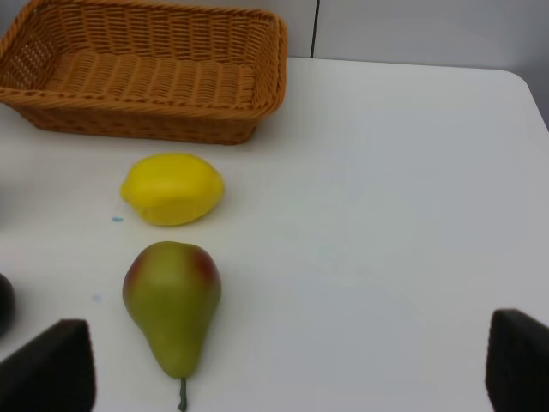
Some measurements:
Along the approach direction, how far must the gripper still advance to reach the pear at (173, 304)? Around 21.5 centimeters.
Side of the pear at (173, 304) with respect to the end effector: left or right? Left.
